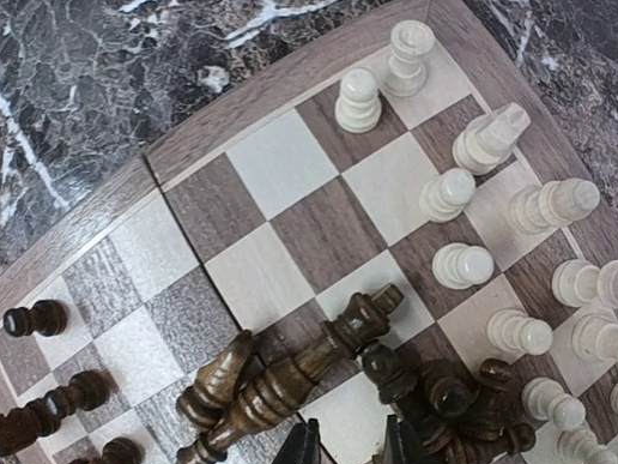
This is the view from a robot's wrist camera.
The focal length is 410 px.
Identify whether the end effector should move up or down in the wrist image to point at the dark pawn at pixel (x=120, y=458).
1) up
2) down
2
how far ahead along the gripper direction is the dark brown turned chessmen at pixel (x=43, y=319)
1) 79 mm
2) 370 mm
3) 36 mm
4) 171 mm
3
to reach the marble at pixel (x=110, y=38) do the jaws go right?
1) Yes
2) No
2
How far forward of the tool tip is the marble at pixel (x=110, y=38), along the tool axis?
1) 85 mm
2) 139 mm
2
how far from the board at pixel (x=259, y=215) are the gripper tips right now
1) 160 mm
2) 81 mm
2
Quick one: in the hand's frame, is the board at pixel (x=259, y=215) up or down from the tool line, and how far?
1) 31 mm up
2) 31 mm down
1
